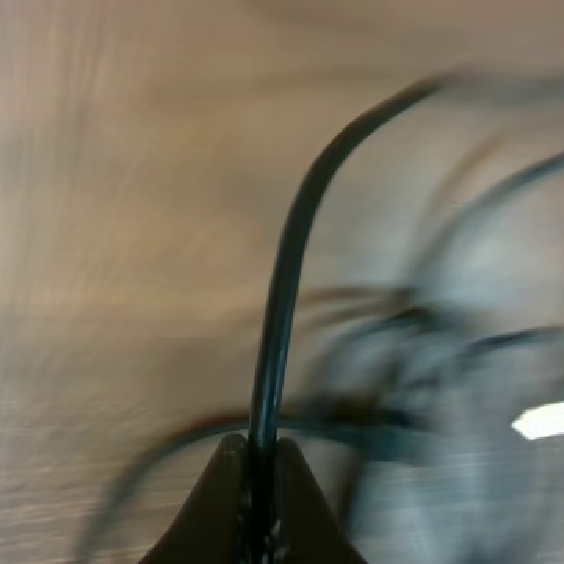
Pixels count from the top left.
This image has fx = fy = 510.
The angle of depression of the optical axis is 66°.
